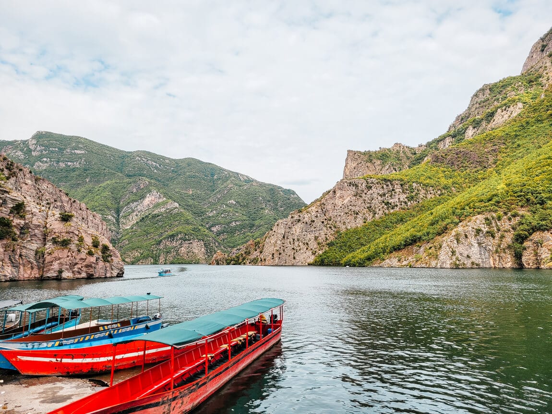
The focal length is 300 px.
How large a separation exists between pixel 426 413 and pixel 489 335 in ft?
64.7

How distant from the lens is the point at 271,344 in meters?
30.6

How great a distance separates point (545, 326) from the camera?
3281 cm

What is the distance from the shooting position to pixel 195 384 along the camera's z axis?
1870cm

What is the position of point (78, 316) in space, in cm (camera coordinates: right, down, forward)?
(-2511, 1391, 3803)

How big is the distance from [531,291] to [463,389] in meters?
50.0

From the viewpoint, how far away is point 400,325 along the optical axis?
36.9 meters

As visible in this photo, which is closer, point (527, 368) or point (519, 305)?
point (527, 368)

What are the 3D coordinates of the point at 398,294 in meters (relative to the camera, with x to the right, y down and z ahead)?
(24.84, 17.81, 60.97)

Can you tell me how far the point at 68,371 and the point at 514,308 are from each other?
53619mm

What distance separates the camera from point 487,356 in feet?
82.9

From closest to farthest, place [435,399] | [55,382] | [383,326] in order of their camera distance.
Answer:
[435,399] < [55,382] < [383,326]

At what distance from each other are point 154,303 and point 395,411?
54.4 m

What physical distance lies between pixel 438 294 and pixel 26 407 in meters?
61.8

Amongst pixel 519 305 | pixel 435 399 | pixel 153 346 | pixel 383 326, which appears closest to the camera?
pixel 435 399

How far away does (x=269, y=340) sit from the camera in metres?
30.0

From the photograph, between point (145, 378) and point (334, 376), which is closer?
point (145, 378)

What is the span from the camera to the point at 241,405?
18.7 m

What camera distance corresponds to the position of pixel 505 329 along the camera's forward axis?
32781 millimetres

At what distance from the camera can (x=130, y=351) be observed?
2602cm

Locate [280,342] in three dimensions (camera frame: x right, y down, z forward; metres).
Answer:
(0.49, 14.63, 32.34)

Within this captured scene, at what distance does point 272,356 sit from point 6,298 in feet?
190

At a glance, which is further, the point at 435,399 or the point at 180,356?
the point at 180,356
